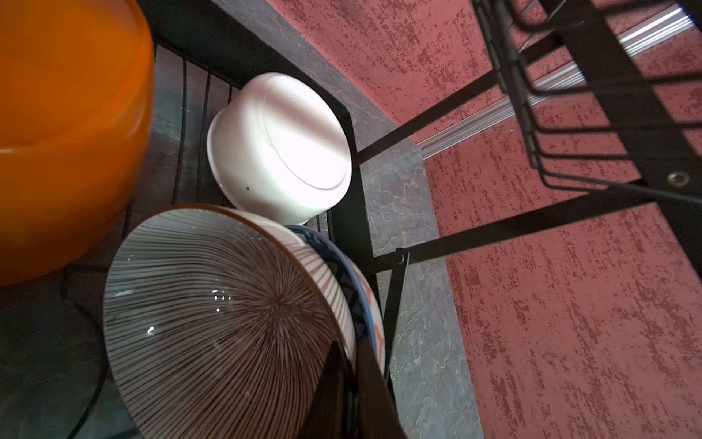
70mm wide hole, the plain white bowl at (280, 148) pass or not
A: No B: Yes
A: No
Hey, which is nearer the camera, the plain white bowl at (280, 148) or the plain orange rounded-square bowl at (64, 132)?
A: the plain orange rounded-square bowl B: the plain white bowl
A: the plain orange rounded-square bowl
